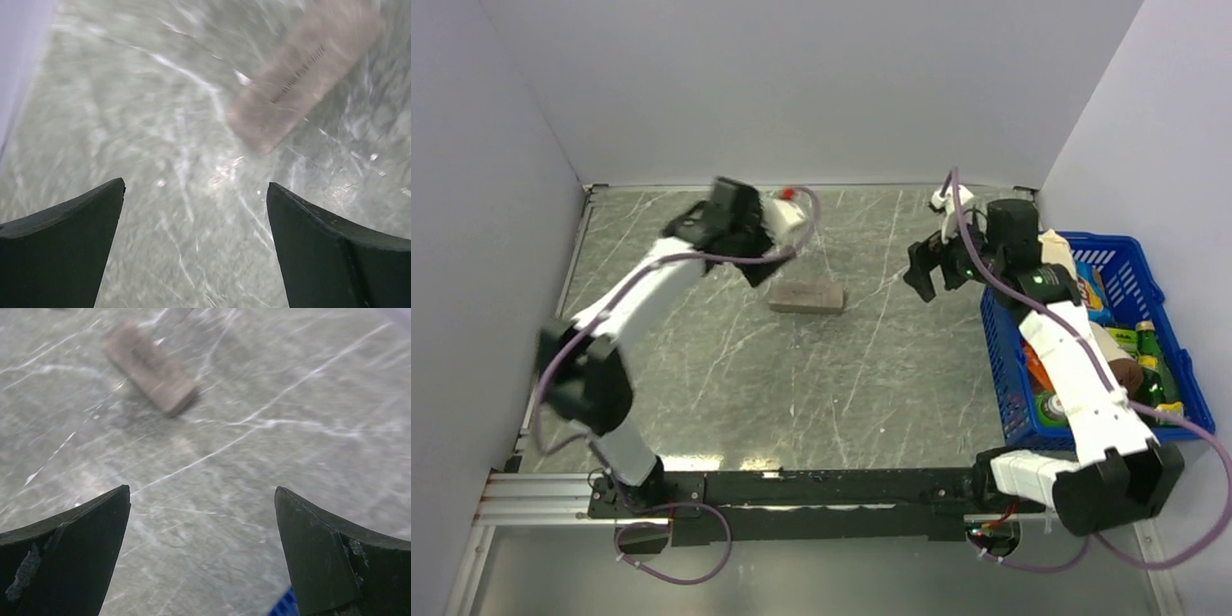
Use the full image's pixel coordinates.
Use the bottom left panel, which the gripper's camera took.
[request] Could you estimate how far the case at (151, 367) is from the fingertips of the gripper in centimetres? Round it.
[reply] The case at (151, 367) lies roughly 30 centimetres from the fingertips.
